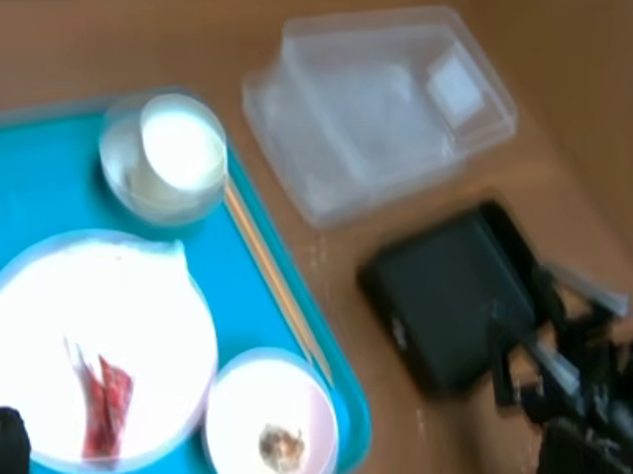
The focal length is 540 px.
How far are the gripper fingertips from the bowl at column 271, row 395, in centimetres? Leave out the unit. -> 38.8
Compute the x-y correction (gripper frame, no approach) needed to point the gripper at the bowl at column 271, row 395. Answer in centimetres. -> left 1.2 / down 25.2
